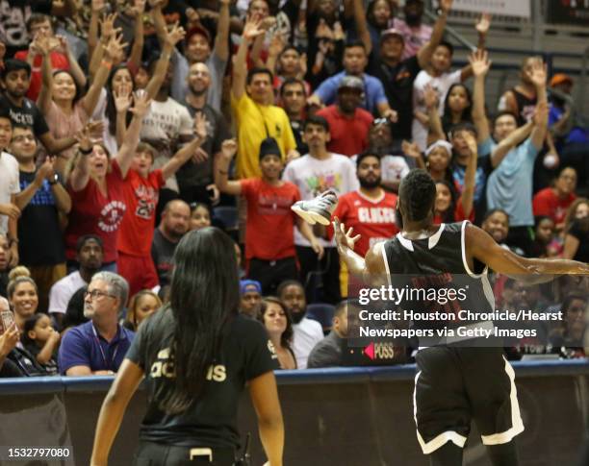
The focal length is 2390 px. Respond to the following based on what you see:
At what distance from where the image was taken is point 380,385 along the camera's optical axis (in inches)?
621

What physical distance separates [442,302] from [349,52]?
46.7 feet

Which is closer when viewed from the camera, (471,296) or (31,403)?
(471,296)

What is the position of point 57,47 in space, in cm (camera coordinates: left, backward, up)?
(219, -2209, 172)

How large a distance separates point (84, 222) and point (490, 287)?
903cm

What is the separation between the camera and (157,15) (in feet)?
78.8

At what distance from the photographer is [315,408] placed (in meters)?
15.5

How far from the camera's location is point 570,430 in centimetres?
1669

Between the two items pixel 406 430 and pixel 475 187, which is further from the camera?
pixel 475 187

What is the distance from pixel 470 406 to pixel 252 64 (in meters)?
14.3

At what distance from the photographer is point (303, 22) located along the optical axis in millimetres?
28375

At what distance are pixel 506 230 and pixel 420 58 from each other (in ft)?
15.1

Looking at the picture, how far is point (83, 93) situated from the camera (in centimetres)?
2292

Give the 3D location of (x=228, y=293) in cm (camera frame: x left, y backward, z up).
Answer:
(24, -871, -22)

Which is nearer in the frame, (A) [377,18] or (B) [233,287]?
(B) [233,287]

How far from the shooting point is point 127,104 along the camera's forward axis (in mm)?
21766

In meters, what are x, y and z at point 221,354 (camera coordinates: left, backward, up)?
(0.27, -8.75, -0.44)

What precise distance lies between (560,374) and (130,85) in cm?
668

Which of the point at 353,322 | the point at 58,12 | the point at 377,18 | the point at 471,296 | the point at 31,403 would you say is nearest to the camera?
the point at 471,296

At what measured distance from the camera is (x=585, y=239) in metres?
24.3

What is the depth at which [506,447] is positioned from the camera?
12203mm

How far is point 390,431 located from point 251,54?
10.7 m

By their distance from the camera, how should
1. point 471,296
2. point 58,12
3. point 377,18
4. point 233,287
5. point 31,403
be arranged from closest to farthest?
point 233,287
point 471,296
point 31,403
point 58,12
point 377,18
